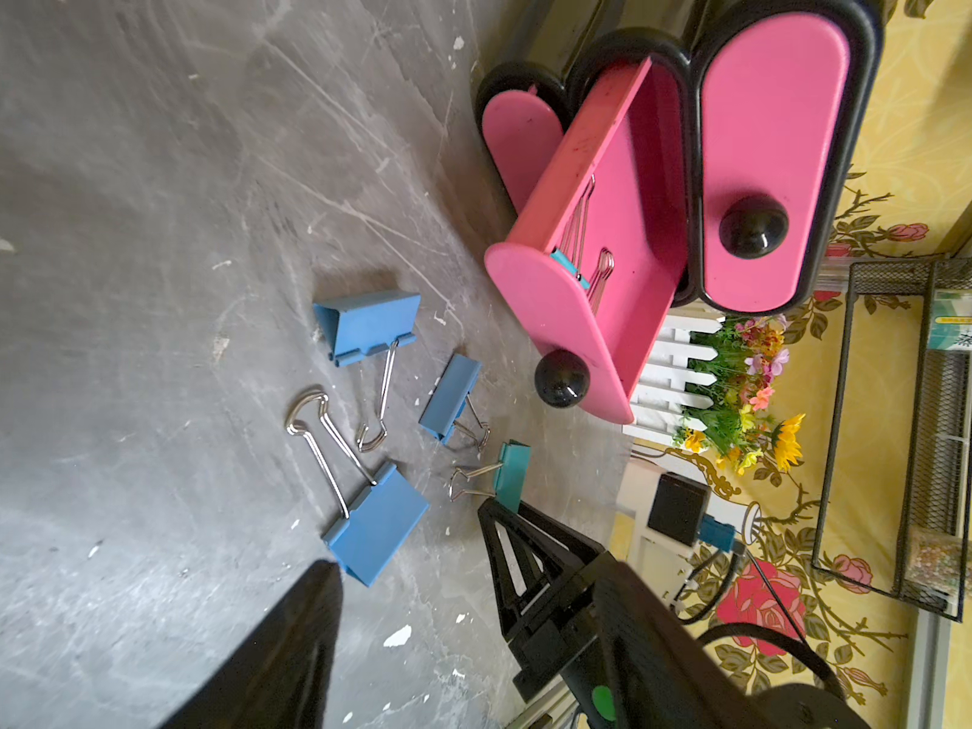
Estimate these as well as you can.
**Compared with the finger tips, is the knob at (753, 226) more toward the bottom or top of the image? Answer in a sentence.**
The knob at (753, 226) is nearer the top of the image than the finger tips.

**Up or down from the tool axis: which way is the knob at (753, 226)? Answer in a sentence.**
In the end effector's frame, the vertical direction toward the knob at (753, 226) is up.

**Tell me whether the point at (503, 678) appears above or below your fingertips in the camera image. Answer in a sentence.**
In the camera image, the point at (503, 678) is below the fingertips.

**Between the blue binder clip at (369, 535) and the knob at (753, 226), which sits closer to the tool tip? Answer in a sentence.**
Pretty sure it's the blue binder clip.

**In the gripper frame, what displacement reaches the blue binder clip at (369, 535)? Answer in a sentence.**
It's 0.049 m left, 0.088 m down and 0.088 m forward in the gripper's frame.

